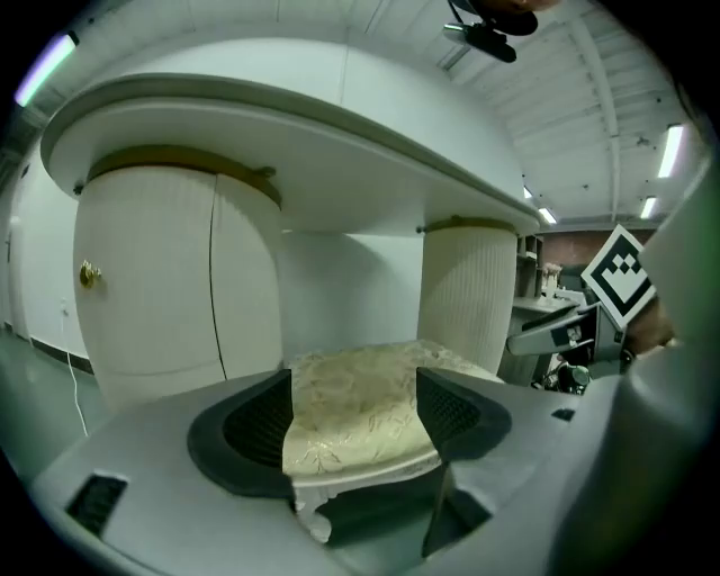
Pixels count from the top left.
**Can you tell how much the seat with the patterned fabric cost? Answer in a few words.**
No, I can't tell its price.

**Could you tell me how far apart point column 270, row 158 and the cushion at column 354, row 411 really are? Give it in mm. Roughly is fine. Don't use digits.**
three hundred thirty-three millimetres

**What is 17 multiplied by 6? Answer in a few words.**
It's 102.

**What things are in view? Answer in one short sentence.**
I see a pale desk or vanity with curved cabinets, a stool with patterned fabric, ceiling lights, a white cable and a black-and-white square marker.

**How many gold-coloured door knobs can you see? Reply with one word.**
One

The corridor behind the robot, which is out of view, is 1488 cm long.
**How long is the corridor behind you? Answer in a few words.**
It's 1488 cm long.

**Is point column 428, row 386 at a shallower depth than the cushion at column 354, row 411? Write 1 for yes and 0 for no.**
1

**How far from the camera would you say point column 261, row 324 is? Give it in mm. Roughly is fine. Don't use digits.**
two hundred forty-one millimetres

